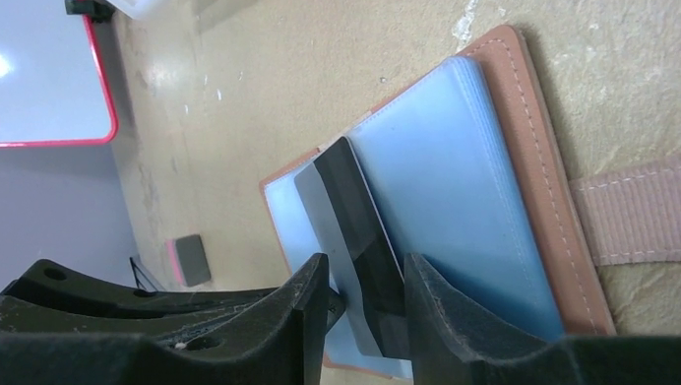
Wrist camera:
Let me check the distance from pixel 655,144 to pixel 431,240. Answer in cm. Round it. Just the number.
7
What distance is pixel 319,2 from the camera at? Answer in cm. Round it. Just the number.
17
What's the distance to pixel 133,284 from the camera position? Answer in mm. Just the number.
756
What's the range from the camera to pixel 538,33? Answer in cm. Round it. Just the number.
10
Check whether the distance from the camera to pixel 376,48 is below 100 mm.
no
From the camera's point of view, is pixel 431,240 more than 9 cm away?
yes
